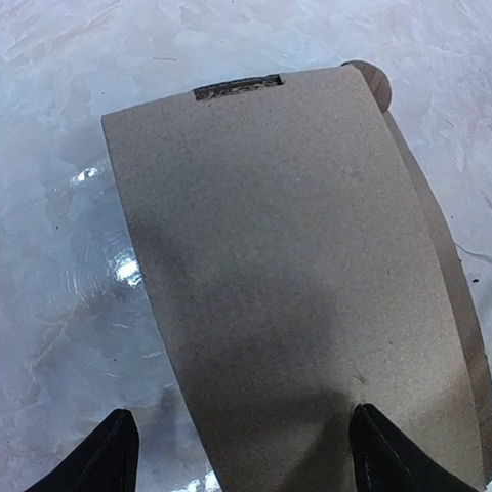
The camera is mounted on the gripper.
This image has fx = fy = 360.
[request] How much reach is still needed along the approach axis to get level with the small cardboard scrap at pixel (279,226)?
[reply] Along the gripper's pointing direction, the small cardboard scrap at pixel (279,226) lies ahead of the fingertips by 4.5 centimetres.
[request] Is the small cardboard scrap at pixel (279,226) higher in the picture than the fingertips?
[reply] Yes.
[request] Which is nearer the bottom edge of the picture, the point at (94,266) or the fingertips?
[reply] The fingertips are nearer the bottom of the picture than the point at (94,266).
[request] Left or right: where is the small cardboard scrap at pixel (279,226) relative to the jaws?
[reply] To reach the small cardboard scrap at pixel (279,226), the hand has to go right.
